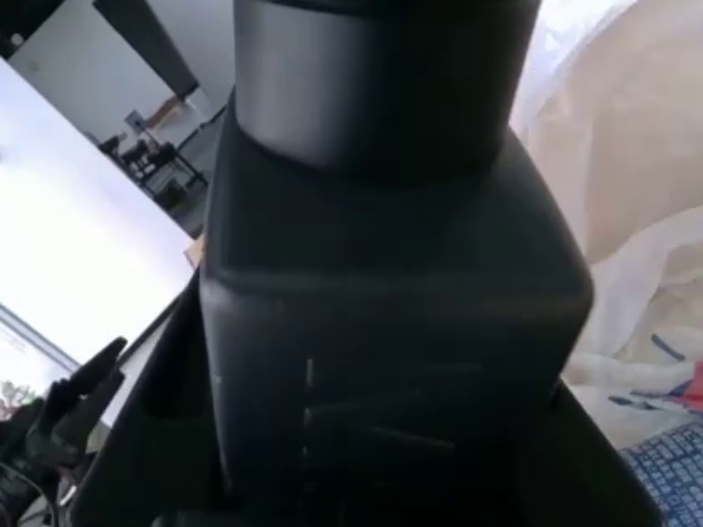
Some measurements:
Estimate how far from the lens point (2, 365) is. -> roughly 303.4 centimeters
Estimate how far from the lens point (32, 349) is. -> roughly 308.9 centimeters
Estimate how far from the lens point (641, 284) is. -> roughly 20.9 centimeters
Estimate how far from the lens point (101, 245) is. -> roughly 317.7 centimeters
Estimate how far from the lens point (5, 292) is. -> roughly 297.9 centimeters
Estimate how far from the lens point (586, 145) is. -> roughly 20.9 centimeters
